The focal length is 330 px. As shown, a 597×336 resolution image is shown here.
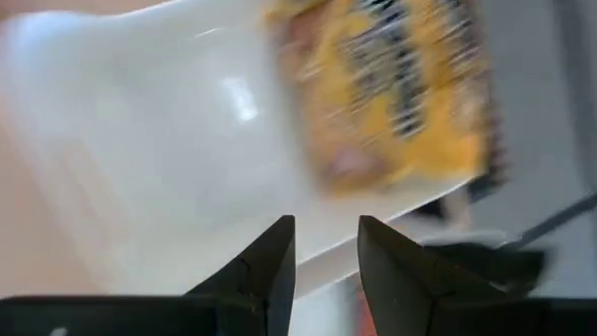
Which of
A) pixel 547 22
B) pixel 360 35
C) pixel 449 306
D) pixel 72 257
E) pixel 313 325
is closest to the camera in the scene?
pixel 449 306

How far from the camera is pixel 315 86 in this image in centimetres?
20.3

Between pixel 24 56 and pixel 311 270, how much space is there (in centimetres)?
21.5

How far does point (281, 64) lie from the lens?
21.8cm

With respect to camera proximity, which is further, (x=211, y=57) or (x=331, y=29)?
(x=211, y=57)

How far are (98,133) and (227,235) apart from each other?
0.104m

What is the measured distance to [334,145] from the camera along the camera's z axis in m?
0.212

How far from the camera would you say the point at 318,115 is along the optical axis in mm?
209

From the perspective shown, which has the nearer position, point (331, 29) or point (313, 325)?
point (331, 29)

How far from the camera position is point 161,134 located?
0.209 metres

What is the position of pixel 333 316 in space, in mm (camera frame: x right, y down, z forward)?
(27, 116, 255)

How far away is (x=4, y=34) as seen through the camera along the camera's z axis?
0.607ft

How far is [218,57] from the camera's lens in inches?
8.36

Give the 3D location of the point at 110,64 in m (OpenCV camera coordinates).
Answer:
(-0.114, -0.063, 0.200)

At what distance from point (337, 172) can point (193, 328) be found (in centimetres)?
18.8

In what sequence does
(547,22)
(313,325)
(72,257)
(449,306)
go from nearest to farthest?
(449,306) → (72,257) → (313,325) → (547,22)

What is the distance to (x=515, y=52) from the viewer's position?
3.592 feet

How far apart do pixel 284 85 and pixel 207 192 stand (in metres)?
0.088

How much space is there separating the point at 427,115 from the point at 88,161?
0.674 feet

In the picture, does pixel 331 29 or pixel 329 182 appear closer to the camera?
pixel 331 29

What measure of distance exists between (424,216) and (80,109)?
23.8cm

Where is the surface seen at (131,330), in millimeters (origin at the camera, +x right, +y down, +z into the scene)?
(-17, 17, 34)

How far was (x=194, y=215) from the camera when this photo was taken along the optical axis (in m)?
0.220
